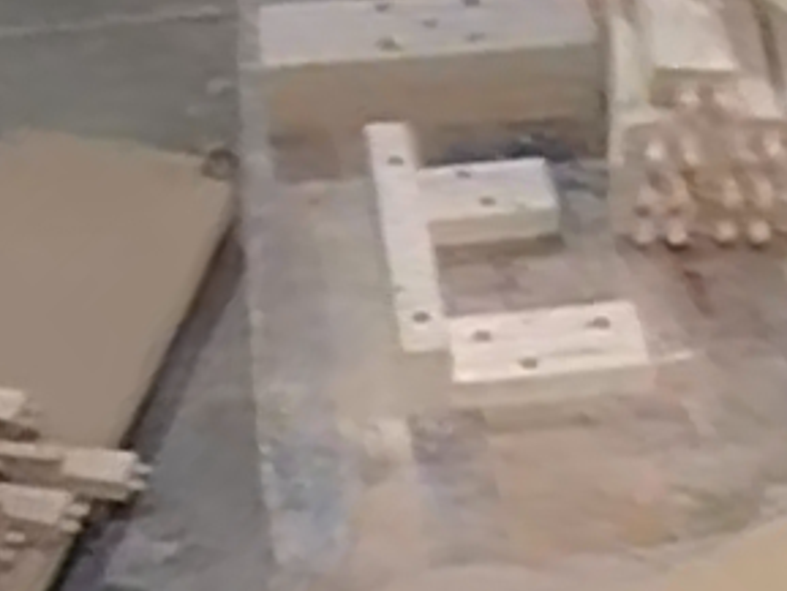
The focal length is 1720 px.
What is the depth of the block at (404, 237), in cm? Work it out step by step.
Opposite edges: (387, 122), (427, 352)
True size ≈ 14.1 cm
Size in pixels = √((427 − 387)² + (352 − 122)²) = 233 px
Distance from the camera = focal length × true size ÷ size in pixels = 1720 × 14.1 ÷ 233 = 104.1 cm
